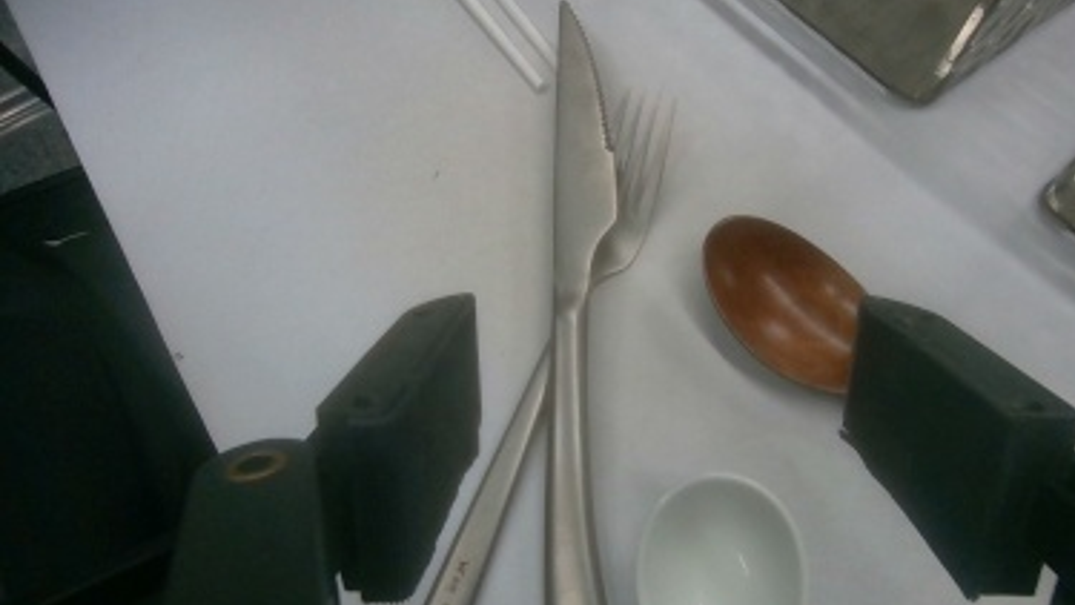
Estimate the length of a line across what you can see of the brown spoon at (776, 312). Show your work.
Physical size ≈ 3.8 cm
Edge pixels: (751, 350), (818, 250)
Apparent size = √((818 − 751)² + (350 − 250)²) = 120 px
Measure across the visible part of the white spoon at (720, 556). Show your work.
Physical size ≈ 4.1 cm
Edge pixels: (637, 556), (804, 556)
Apparent size = 804 − 637 = 167 px
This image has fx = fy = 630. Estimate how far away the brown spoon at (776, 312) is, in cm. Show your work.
Distance from the camera = focal length × physical size ÷ apparent size = 630 × 3.8 ÷ 120 = 19.9 cm
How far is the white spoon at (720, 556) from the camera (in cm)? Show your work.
Distance from the camera = focal length × physical size ÷ apparent size = 630 × 4.1 ÷ 167 = 15.5 cm
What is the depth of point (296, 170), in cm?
22.8
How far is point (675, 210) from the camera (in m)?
0.218
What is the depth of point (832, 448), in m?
0.183
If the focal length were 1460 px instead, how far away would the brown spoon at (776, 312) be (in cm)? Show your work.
Distance from the camera = focal length × physical size ÷ apparent size = 1460 × 3.8 ÷ 120 = 46.2 cm
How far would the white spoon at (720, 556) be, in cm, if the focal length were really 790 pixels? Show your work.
Distance from the camera = focal length × physical size ÷ apparent size = 790 × 4.1 ÷ 167 = 19.4 cm
